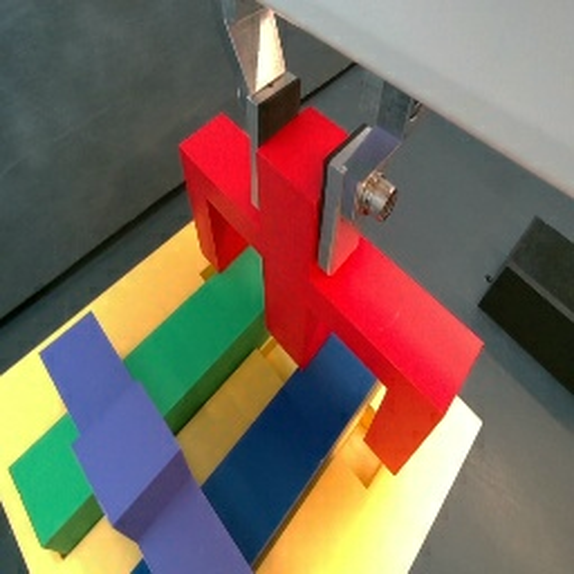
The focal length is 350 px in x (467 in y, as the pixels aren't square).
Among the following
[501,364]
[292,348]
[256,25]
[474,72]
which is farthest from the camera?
[501,364]

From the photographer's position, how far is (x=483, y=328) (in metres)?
0.323

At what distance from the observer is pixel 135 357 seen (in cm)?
20.1

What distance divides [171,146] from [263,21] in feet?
0.857

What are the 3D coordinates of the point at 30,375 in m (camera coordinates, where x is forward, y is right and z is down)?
(0.220, -0.158, 0.041)

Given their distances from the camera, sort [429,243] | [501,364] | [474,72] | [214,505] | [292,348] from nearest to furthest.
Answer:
[474,72] → [214,505] → [292,348] → [501,364] → [429,243]

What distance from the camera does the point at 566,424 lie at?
0.287m

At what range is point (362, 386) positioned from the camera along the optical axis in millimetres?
202

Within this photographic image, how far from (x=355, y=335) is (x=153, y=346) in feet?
0.404

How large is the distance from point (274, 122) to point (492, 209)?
355 mm

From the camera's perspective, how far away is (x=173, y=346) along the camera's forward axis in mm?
205

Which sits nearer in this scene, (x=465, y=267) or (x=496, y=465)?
(x=496, y=465)

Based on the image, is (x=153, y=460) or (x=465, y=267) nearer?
(x=153, y=460)

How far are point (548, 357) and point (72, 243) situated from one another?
425mm

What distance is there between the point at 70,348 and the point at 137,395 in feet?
0.217

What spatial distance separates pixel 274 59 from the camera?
0.128m

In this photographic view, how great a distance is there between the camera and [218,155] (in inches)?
7.09

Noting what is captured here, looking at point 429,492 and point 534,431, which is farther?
point 534,431

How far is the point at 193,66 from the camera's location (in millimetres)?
361

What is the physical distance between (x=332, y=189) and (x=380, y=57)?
4.0cm

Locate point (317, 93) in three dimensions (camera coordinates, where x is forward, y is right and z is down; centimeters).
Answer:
(46.5, 4.9, -19.6)

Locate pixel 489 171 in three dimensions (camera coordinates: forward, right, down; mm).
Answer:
(421, 254, -107)

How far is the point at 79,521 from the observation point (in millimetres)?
173
